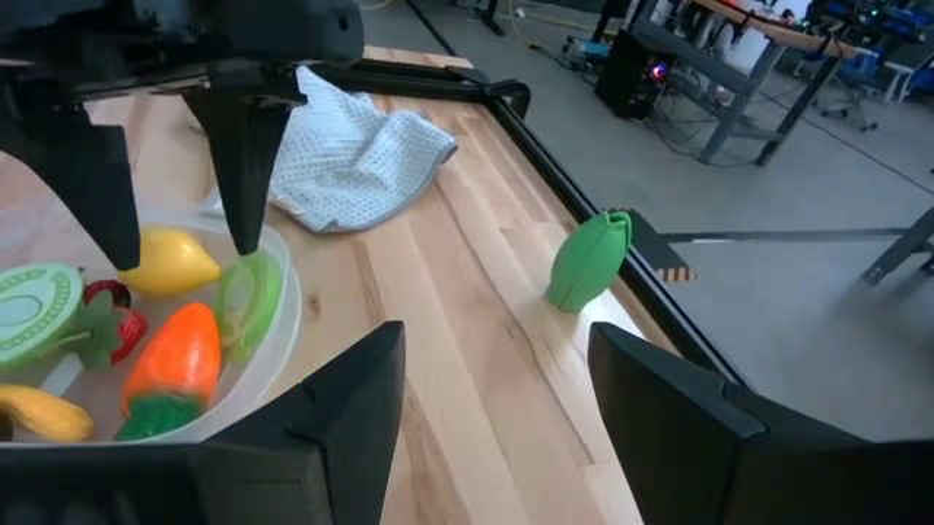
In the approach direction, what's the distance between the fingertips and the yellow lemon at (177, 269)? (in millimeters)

171

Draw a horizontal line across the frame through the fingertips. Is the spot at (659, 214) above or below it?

Above

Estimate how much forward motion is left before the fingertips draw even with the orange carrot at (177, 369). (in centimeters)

9.8

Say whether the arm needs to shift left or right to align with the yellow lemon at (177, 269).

left

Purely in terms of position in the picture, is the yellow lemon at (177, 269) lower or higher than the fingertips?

Higher

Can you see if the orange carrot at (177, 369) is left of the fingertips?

Yes

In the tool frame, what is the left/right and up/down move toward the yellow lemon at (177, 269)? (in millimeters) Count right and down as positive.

(-185, 50)

